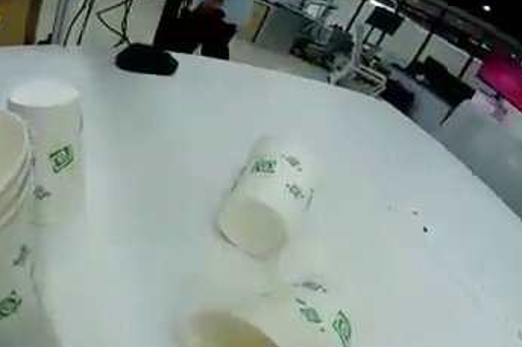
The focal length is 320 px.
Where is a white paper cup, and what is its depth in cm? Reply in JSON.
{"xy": [273, 191], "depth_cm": 21.9}
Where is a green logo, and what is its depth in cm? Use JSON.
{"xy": [61, 159], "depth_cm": 15.5}
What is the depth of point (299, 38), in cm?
465.1
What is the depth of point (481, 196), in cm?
74.2
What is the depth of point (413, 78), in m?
4.19
